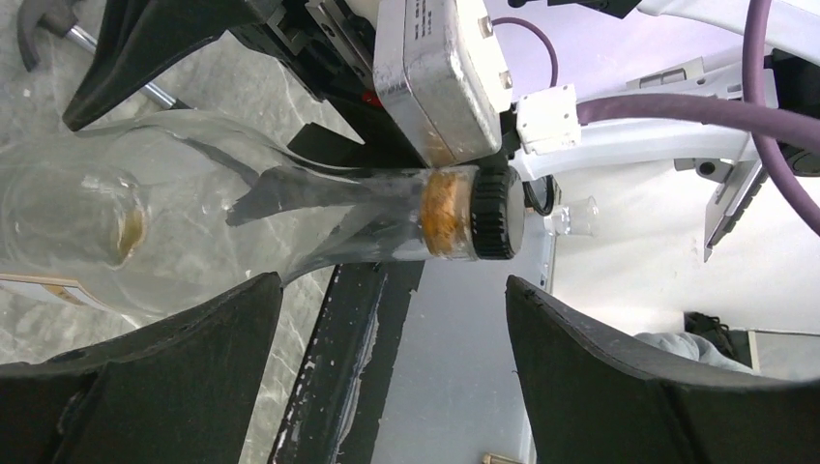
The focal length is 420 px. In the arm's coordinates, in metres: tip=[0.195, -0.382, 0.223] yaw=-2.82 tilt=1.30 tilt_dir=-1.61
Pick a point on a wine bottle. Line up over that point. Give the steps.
Wine bottle: at (320, 207)
Spot straight below the gripper: (152, 304)
Offset right in the picture ~ -0.017 m (measured parallel to the ground, though from here the point appears right of the landing spot)
Offset up in the picture ~ 0.028 m
Picture right, in the arm's axes = (cos(yaw), sin(yaw)) = (cos(-2.82), sin(-2.82)) = (-0.949, -0.316)
Picture up, in the arm's axes = (-sin(yaw), cos(yaw)) = (0.316, -0.949)
Move = offset right * picture right + offset up * picture up = -0.017 * (-0.949, -0.316) + 0.028 * (0.316, -0.949) = (0.025, -0.021) m
Goal = tip + move = (0.195, -0.382) + (0.025, -0.021) = (0.220, -0.403) m
Length of the move = sqrt(0.025**2 + (-0.021)**2) = 0.033 m
Lined up to begin with (within 0.02 m)? 0.033 >= 0.02, so no
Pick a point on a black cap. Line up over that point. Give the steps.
Black cap: at (495, 214)
Spot straight below the gripper: (152, 304)
Offset right in the picture ~ -0.005 m (measured parallel to the ground, though from here the point appears right of the landing spot)
Offset up in the picture ~ 0.016 m
Picture right, in the arm's axes = (cos(yaw), sin(yaw)) = (cos(-2.82), sin(-2.82)) = (-0.949, -0.316)
Picture up, in the arm's axes = (-sin(yaw), cos(yaw)) = (0.316, -0.949)
Move = offset right * picture right + offset up * picture up = -0.005 * (-0.949, -0.316) + 0.016 * (0.316, -0.949) = (0.010, -0.014) m
Goal = tip + move = (0.195, -0.382) + (0.010, -0.014) = (0.205, -0.396) m
Length of the move = sqrt(0.010**2 + (-0.014)**2) = 0.017 m
Lined up to begin with (within 0.02 m)? 0.017 < 0.02, so yes
